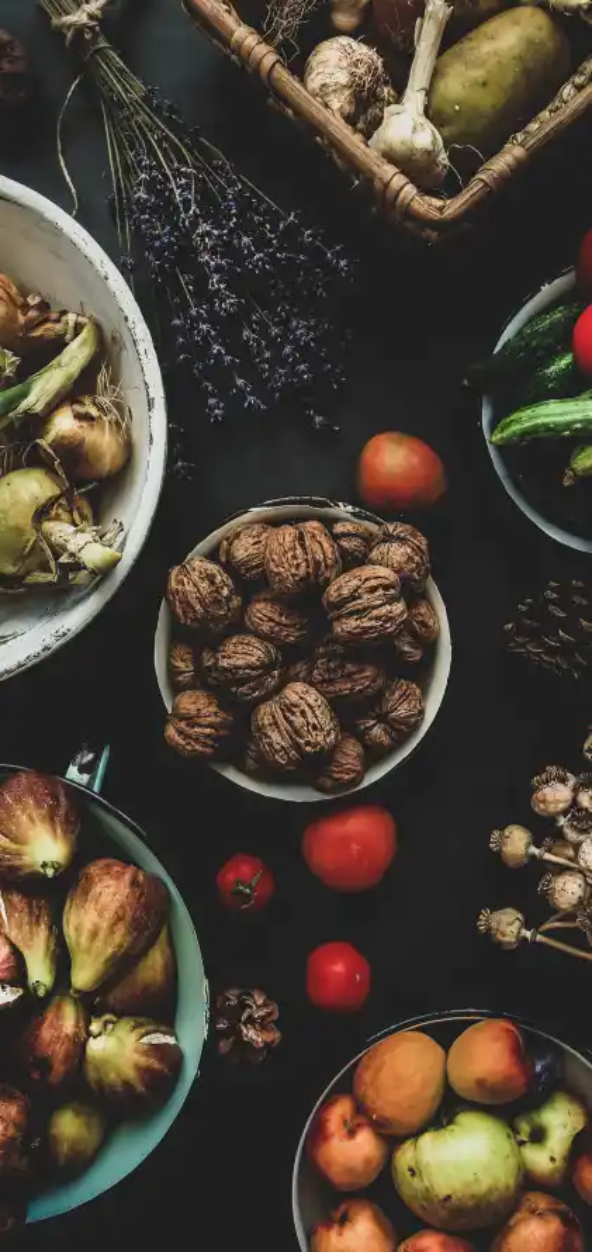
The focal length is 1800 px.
the green apple @ (460, 1172) camera distance = 0.925 m.
the purple fig @ (111, 920) camera distance = 0.897 m.
real distance the purple fig @ (111, 920) to the green apple @ (460, 1172) = 0.223 m.
spatial distance pixel (262, 771) to the potato @ (498, 79) = 0.371 m.
range to the potato @ (498, 79) = 0.907 m.
camera depth of the cucumber @ (528, 348) = 0.933 m.
sensor-to-white ceramic bowl @ (428, 677) distance = 0.933 m.
